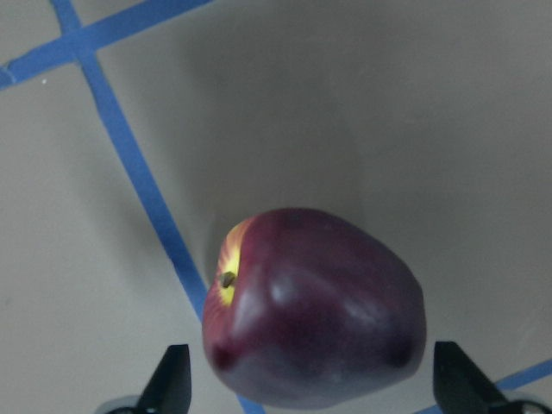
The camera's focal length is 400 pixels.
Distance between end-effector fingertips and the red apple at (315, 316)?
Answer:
37 millimetres.
